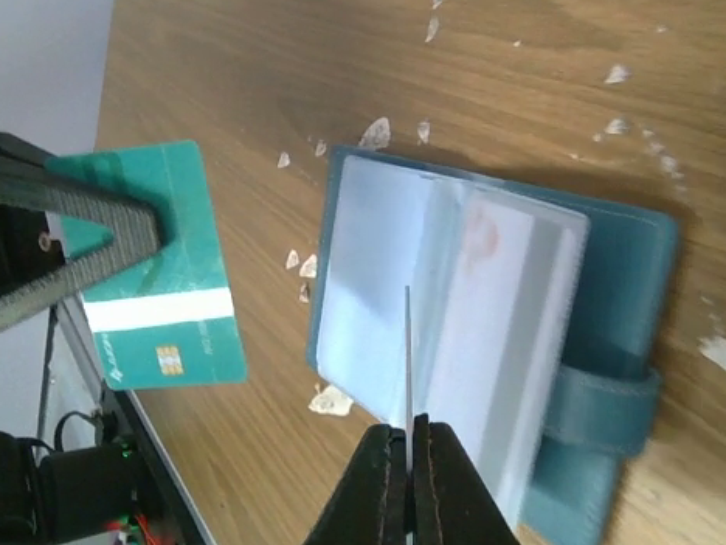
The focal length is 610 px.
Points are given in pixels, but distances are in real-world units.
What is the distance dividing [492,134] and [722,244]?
0.280ft

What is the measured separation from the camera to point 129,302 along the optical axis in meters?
0.213

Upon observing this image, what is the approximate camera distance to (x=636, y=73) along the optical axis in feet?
0.538

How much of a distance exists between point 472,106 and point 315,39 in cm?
11.5

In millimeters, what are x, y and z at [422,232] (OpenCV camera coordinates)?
(22, -15, 217)

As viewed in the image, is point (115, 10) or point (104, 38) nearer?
point (115, 10)

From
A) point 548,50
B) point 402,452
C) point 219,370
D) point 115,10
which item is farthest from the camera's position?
point 115,10

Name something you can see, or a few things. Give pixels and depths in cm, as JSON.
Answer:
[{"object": "teal card", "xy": [188, 333], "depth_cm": 21.4}]

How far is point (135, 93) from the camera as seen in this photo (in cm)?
50.2

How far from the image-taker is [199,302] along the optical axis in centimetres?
21.0

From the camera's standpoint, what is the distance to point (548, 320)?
16.3 cm

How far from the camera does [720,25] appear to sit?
146 millimetres

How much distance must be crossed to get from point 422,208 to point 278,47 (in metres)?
0.157

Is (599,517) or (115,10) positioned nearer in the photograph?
(599,517)

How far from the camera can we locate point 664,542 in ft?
0.529

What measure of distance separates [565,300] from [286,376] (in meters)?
0.191

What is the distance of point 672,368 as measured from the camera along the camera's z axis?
158mm

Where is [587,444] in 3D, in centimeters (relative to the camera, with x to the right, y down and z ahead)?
(6.0, 4.6, 15.9)
